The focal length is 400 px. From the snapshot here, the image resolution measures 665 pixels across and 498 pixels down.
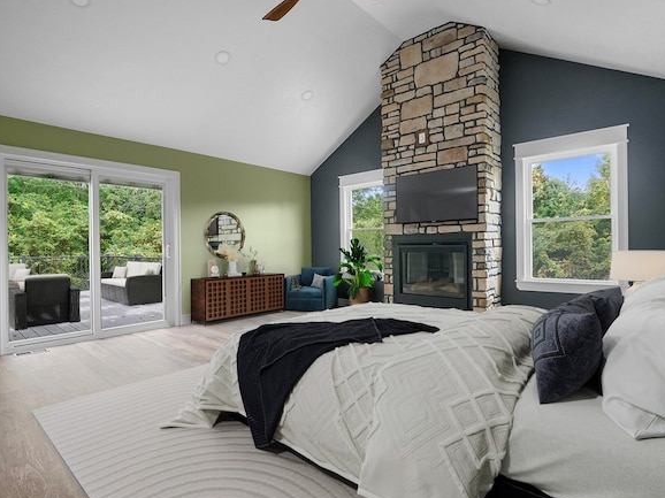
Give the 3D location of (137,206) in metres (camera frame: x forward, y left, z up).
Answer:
(5.33, 2.62, 0.57)

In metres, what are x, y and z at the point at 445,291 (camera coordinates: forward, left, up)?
(5.22, -1.45, -0.55)

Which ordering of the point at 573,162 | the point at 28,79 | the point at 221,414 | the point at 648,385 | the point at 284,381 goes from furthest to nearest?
the point at 573,162
the point at 28,79
the point at 221,414
the point at 284,381
the point at 648,385

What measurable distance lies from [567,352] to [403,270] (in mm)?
4198

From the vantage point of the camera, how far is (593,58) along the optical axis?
4.22 meters

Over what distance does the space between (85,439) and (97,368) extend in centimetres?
157

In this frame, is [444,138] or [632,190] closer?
[632,190]

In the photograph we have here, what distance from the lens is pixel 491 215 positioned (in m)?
4.95

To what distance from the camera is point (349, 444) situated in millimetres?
1582

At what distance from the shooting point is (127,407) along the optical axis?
2664mm

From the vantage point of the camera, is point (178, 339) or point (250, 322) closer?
point (178, 339)

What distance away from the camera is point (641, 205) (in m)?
4.19

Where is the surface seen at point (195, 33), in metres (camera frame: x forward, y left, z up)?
(4.12, 1.41, 2.20)

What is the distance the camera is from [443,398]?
4.61ft

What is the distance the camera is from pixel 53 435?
7.49ft

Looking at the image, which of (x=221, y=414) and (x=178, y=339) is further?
(x=178, y=339)

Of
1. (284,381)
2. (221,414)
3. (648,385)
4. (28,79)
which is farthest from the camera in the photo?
(28,79)

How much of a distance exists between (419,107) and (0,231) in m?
5.04

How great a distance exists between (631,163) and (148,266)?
230 inches

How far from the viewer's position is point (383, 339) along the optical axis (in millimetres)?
2065

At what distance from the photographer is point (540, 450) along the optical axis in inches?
49.8

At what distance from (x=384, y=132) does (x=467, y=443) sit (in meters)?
5.00

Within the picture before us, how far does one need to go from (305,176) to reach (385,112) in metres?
2.30
